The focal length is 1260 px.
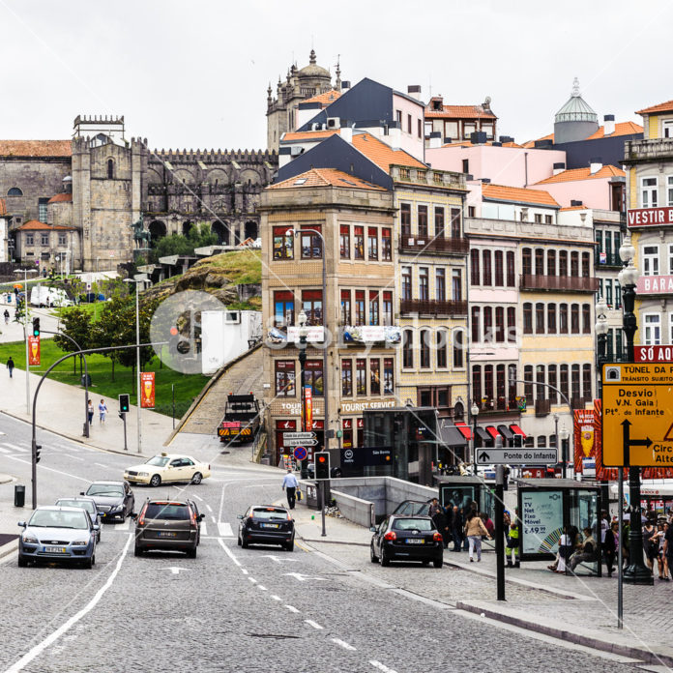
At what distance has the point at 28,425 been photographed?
248ft

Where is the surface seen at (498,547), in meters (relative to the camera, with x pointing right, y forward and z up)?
(3.01, 23.50, -3.93)

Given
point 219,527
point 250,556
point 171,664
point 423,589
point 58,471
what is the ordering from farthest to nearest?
point 58,471 → point 219,527 → point 250,556 → point 423,589 → point 171,664

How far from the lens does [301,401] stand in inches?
2606

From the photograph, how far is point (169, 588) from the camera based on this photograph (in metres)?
24.0

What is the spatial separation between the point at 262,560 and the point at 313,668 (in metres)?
16.9

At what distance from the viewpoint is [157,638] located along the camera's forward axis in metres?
17.3

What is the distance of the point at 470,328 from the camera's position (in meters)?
73.1

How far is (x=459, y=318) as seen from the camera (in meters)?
72.6

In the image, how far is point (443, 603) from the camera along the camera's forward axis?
78.2ft

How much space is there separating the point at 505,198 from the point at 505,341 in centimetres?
1014

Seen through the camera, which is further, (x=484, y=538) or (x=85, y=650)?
(x=484, y=538)

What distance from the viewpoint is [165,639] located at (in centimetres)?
1727

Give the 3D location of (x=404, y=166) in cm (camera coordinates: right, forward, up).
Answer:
(379, 7019, 943)

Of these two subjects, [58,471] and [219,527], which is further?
[58,471]

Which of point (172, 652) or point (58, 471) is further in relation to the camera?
point (58, 471)

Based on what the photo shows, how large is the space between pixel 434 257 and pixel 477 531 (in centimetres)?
3971

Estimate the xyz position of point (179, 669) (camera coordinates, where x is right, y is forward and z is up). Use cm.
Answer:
(-185, 1488, -392)

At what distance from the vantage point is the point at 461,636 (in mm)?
18609

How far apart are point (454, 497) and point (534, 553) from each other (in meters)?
6.34

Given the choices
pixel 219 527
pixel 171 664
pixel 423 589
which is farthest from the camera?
pixel 219 527

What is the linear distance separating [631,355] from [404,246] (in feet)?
148

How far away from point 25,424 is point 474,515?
157 ft
